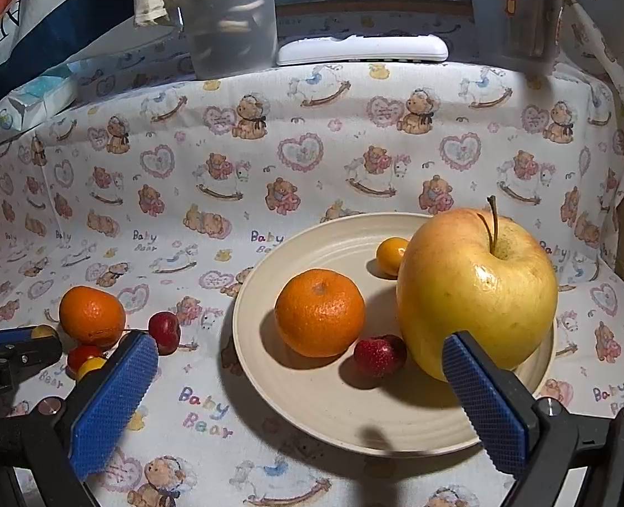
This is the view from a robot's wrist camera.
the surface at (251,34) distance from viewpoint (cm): 23.2
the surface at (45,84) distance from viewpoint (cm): 28.2
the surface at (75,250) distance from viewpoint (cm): 32.4
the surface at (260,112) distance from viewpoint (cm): 25.2
